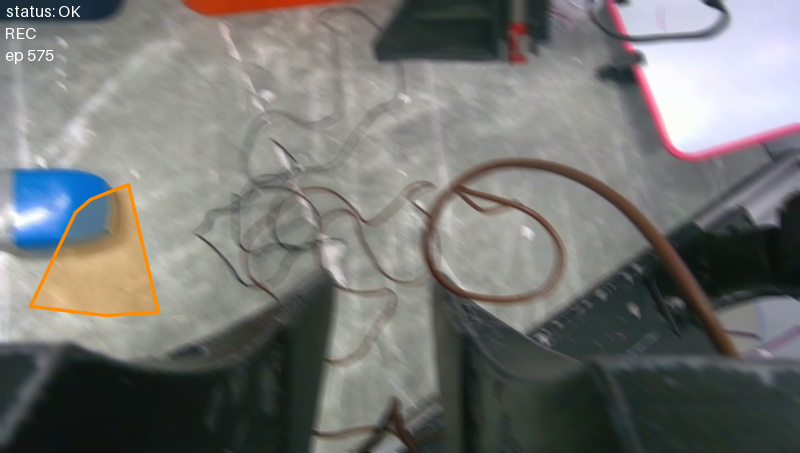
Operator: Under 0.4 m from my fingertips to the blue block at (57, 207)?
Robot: Yes
